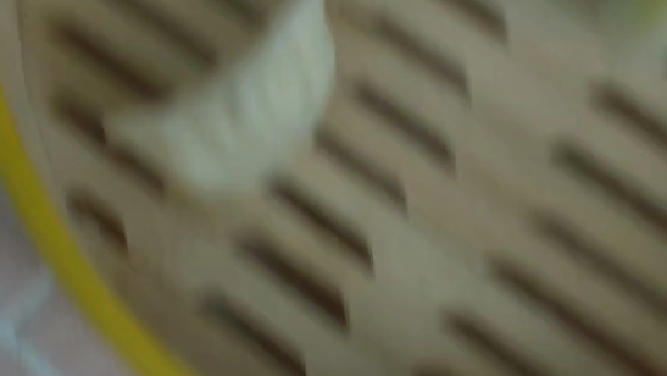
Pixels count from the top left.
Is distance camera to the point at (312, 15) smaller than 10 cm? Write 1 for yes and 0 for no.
0

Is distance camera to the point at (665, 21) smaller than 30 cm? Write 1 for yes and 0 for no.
1

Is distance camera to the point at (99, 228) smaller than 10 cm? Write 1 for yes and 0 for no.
0

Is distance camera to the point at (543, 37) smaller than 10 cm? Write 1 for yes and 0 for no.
0

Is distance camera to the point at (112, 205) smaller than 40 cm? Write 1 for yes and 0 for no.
1

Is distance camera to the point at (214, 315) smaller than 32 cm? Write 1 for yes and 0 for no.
1

